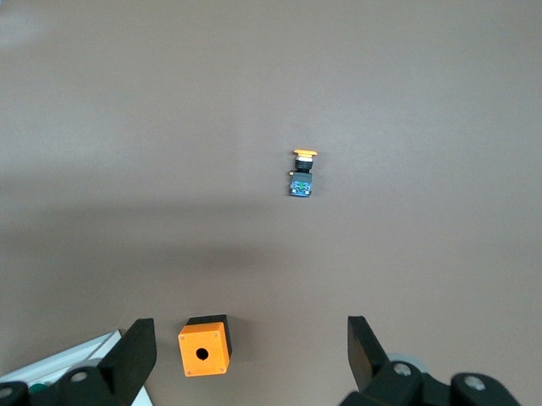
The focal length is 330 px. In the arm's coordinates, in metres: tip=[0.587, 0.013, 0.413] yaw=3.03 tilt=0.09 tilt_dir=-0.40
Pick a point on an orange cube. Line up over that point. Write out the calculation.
Orange cube: at (203, 347)
Where the gripper would land: (284, 216)
Offset right in the image ~ -0.134 m
Offset up in the image ~ -0.213 m
Image right, in the arm's axes = (cos(yaw), sin(yaw)) = (cos(3.03), sin(3.03)) = (-0.994, 0.111)
Image up, in the arm's axes = (-sin(yaw), cos(yaw)) = (-0.111, -0.994)
Move = offset right * image right + offset up * image up = -0.134 * (-0.994, 0.111) + (-0.213) * (-0.111, -0.994) = (0.157, 0.197) m
Target = tip + move = (0.587, 0.013) + (0.157, 0.197) = (0.744, 0.210) m
Distance to move = sqrt(0.157**2 + 0.197**2) = 0.252 m
Lined up before moving (within 0.02 m)? 0.252 >= 0.02, so no
